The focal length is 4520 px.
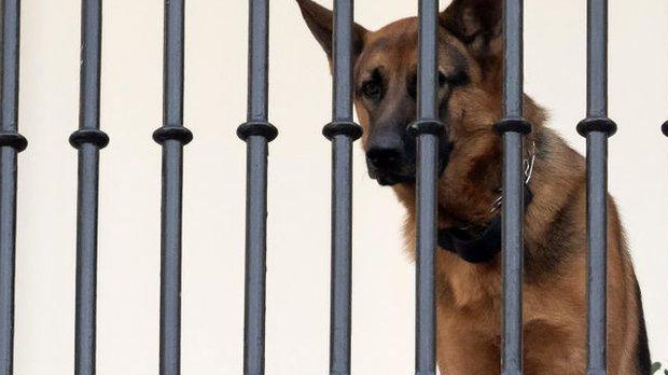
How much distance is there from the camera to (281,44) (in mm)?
13829

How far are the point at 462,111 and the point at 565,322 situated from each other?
0.59 meters

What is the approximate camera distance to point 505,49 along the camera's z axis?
782cm

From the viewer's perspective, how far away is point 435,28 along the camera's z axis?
791 centimetres

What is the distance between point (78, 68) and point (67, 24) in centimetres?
22

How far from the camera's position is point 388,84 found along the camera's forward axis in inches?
407

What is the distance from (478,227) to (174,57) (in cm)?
271

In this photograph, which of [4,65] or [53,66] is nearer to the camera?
[4,65]

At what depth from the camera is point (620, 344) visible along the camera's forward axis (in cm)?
1031

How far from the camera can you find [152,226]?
13.5 metres

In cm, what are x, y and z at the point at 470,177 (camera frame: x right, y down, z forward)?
(32, -2, 1073)

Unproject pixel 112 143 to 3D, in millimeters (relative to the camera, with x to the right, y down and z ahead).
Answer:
(-663, -131, 13557)

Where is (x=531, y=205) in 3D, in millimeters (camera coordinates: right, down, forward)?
(462, 42, 10565)

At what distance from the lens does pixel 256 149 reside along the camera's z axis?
790cm

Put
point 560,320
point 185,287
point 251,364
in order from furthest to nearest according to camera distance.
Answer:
point 185,287 > point 560,320 > point 251,364

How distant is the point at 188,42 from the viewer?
13731mm

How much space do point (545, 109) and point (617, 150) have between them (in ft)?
7.83

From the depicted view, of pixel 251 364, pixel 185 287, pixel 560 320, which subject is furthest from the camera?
pixel 185 287

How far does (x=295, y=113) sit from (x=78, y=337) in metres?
5.96

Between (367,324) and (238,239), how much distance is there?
474mm

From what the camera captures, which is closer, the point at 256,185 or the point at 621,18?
the point at 256,185

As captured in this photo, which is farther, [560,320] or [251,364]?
[560,320]

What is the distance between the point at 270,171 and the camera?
13.7 m
